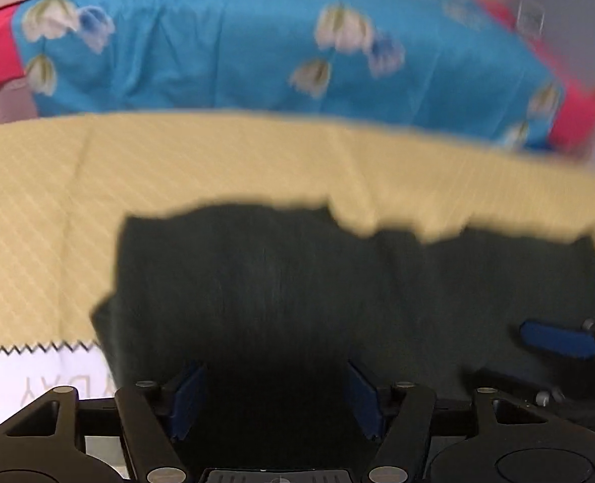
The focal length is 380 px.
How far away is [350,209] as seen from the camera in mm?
285

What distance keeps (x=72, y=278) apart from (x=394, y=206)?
9.59 inches

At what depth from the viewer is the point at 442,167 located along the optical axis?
350 mm

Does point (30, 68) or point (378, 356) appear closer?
point (378, 356)

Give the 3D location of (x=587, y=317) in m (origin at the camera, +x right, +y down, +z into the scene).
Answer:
(0.261, 0.060, 0.258)

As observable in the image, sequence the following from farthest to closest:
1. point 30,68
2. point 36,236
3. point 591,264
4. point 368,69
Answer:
point 368,69, point 30,68, point 591,264, point 36,236

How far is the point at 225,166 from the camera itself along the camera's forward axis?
0.282m

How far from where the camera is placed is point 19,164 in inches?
9.45

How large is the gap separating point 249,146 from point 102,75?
1.655ft

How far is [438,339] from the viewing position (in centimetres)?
22.6

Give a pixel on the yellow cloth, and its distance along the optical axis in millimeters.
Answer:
[10, 217], 214 millimeters

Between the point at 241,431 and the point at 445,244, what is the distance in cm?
20.4

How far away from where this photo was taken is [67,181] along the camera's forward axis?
24.0 cm

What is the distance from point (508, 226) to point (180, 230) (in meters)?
0.293

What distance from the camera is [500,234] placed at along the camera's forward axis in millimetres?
296

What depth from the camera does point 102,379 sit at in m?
0.184

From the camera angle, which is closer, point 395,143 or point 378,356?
point 378,356

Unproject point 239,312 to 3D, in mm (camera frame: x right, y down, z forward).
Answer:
(-31, 38, 198)
